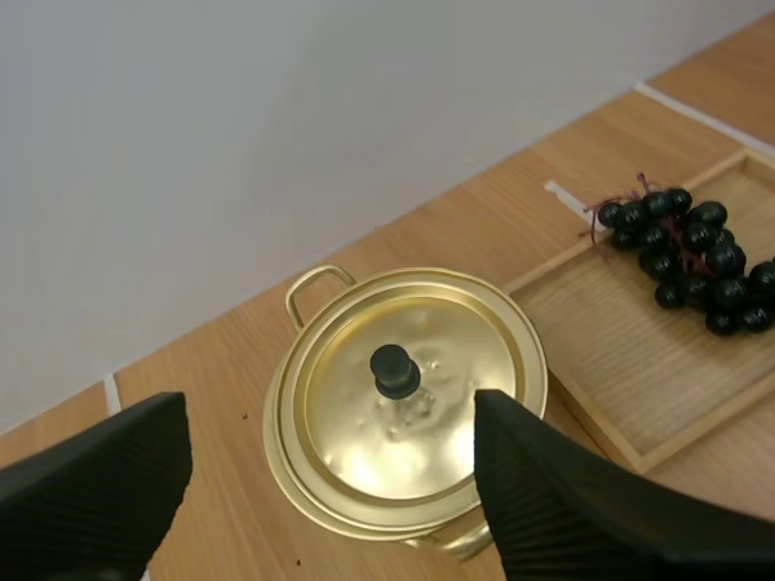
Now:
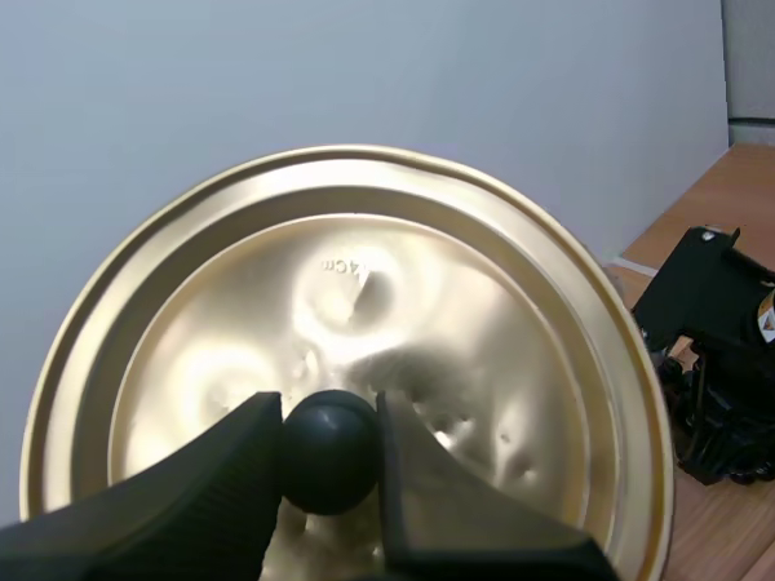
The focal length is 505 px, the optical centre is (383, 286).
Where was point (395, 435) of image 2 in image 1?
on the gripper
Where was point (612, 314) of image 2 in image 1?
moved
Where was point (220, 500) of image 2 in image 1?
on the gripper
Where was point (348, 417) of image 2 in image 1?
moved
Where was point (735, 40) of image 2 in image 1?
out of view
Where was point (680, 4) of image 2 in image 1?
out of view
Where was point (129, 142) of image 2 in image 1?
out of view
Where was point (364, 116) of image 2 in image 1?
out of view
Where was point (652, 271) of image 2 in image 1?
[679, 110]
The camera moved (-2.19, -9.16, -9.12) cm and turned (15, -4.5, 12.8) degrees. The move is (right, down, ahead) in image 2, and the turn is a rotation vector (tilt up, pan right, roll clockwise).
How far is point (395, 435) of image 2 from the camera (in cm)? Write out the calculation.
Same point in image 1: it moves with the camera, so can't triangulate
Depth ≈ 9.4 cm
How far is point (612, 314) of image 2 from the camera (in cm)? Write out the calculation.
Same point in image 1: it moved, so can't triangulate
Depth ≈ 13.1 cm
